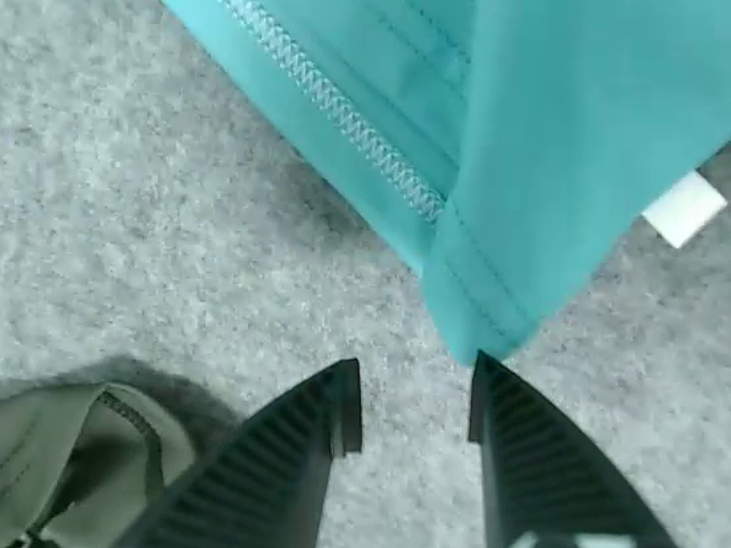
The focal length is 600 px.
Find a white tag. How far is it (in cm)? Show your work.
Position in the image: (685, 208)
Endpoints: (668, 191), (701, 226)
Span in pixels = sqrt((701 - 668)^2 + (226 - 191)^2) = 48 px
Real span: about 1.1 cm
Depth = focal length * real span / span in pixels = 600 * 1.1 / 48 = 13.8 cm
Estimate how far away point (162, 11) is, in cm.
14.9
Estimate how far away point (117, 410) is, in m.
0.169
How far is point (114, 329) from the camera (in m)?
0.177
